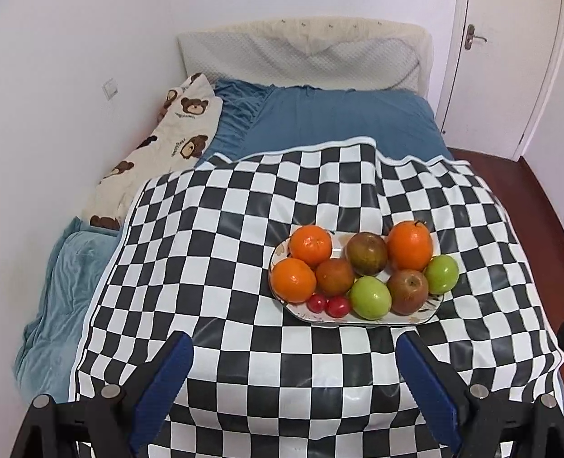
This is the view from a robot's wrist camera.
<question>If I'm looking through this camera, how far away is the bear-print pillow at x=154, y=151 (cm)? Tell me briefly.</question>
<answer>The distance from the camera to the bear-print pillow at x=154, y=151 is 113.1 centimeters.</answer>
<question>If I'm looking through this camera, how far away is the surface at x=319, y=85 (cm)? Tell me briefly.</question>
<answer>The distance from the camera to the surface at x=319, y=85 is 152.9 centimeters.</answer>
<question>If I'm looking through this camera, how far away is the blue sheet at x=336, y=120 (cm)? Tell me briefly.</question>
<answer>The distance from the camera to the blue sheet at x=336, y=120 is 124.5 centimeters.</answer>
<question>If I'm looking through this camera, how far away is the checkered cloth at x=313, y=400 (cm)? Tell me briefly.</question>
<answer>The distance from the camera to the checkered cloth at x=313, y=400 is 27.7 centimeters.</answer>
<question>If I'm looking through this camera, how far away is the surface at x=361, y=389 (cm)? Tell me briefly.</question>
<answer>The distance from the camera to the surface at x=361, y=389 is 28.0 centimeters.</answer>
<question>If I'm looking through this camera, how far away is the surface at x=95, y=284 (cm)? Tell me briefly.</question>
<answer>The distance from the camera to the surface at x=95, y=284 is 72.4 centimeters.</answer>
